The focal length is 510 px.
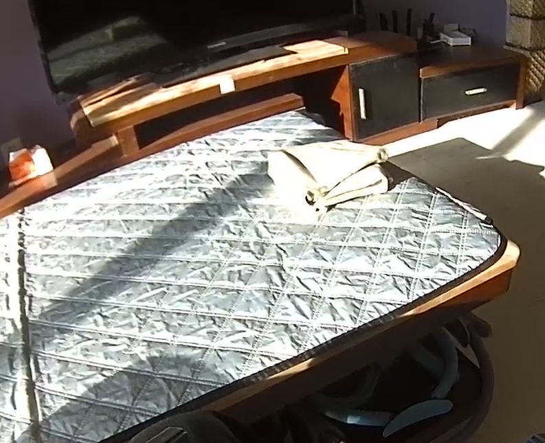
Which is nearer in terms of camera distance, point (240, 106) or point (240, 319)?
point (240, 319)

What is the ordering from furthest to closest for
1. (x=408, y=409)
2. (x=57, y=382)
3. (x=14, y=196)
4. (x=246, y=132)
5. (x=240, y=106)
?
1. (x=240, y=106)
2. (x=14, y=196)
3. (x=246, y=132)
4. (x=408, y=409)
5. (x=57, y=382)

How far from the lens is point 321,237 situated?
0.706m

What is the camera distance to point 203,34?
158.0 centimetres

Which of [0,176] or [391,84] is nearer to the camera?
[0,176]

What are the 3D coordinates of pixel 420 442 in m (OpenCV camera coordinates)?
(0.217, 0.328, 0.692)

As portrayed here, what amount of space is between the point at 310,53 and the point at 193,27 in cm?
39.1

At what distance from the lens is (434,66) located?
1834 millimetres

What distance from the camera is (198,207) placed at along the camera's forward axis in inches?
33.07

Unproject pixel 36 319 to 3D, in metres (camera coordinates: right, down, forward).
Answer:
(-0.338, 0.122, 0.665)

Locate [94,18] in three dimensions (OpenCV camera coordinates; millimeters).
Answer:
(-546, -621, 1400)

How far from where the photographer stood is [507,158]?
1.702m

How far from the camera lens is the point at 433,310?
1.888 feet

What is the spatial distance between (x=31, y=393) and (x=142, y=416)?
166 millimetres

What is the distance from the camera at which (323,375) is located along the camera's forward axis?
1.792 feet

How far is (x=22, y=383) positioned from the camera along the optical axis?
0.561 meters

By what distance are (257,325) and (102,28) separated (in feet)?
3.998

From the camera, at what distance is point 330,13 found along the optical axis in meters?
1.727

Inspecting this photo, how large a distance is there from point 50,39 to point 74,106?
1.052 feet

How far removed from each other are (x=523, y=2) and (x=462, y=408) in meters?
1.943

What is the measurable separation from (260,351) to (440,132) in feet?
5.387

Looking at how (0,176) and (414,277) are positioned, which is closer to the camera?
(414,277)

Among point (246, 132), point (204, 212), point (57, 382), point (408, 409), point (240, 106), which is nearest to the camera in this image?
point (57, 382)
